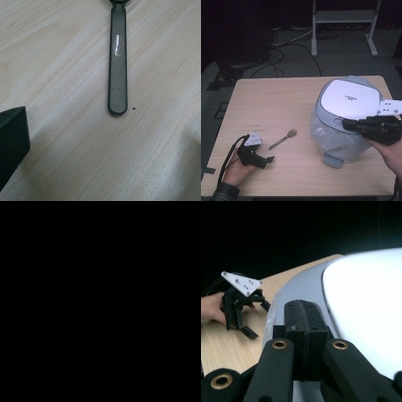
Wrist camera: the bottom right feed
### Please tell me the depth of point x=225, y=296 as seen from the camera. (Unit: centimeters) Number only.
40.1

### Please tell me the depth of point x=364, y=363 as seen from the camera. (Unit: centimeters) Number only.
6.4

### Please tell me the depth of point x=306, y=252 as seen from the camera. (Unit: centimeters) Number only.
105.9

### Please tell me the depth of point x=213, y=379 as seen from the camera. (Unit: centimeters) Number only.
5.4

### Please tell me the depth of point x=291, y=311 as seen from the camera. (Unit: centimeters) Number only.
9.7

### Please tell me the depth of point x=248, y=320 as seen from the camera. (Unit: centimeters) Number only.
47.2

